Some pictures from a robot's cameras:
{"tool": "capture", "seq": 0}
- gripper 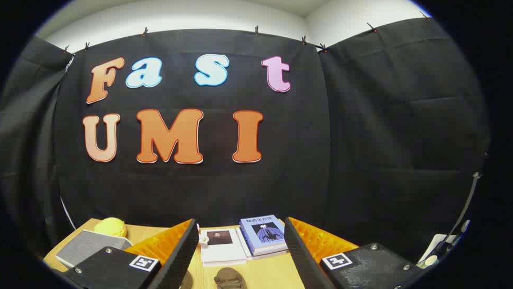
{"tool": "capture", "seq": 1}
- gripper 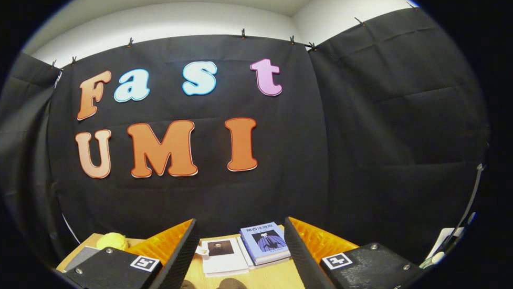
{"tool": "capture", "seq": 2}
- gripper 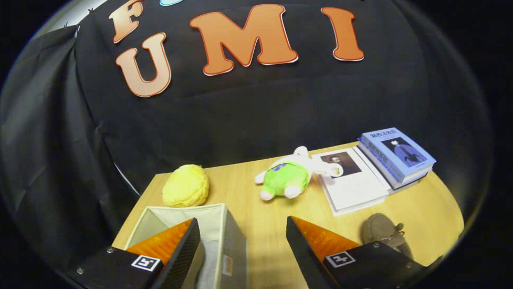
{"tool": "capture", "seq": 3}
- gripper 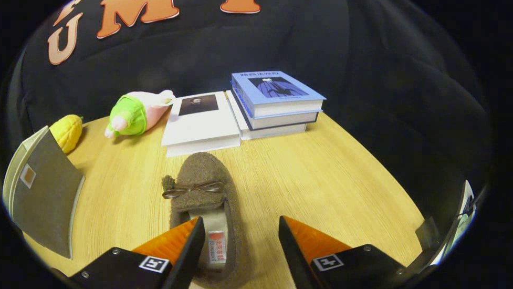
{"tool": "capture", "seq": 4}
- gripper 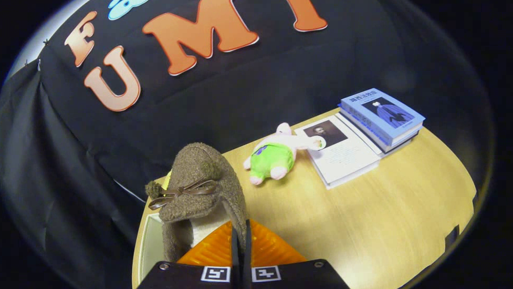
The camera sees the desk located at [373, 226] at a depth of 26.3 cm.
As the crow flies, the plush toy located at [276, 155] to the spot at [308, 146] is 8.5 cm.
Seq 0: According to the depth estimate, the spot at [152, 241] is 8.4 cm from the camera.
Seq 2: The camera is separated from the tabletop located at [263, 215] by 42.4 cm.
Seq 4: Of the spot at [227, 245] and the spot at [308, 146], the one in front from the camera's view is the spot at [227, 245].
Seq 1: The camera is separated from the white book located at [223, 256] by 51.0 cm.
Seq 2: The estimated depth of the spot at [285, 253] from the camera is 30.2 cm.
